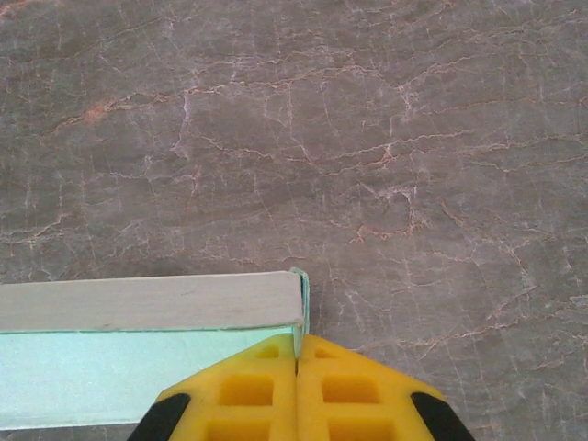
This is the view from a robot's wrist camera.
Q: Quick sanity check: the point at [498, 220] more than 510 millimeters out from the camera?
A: No.
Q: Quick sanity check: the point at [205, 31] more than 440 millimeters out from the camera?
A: No.
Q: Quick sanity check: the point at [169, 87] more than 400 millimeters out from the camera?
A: No.
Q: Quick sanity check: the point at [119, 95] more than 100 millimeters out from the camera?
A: Yes.
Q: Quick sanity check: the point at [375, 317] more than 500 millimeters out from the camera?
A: No.
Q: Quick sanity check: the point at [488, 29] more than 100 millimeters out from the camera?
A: Yes.
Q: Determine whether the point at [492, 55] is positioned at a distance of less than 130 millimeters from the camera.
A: No.
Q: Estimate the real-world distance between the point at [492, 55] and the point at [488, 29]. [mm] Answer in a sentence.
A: Taking depth into account, the point at [492, 55] and the point at [488, 29] are 21 millimeters apart.
